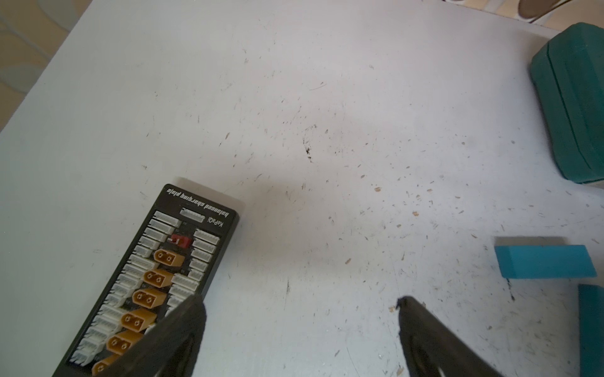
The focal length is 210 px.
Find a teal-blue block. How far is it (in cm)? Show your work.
Pixel: (525, 262)
Edge pixels: (545, 246), (545, 278)
Apparent size = 278 - 246 = 32 px
Physical size: about 3.0 cm
Depth = focal length * physical size / apparent size = 210 * 3.0 / 32 = 19.7 cm
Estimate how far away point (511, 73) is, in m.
0.308
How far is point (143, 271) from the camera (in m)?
0.168
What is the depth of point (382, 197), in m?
0.227
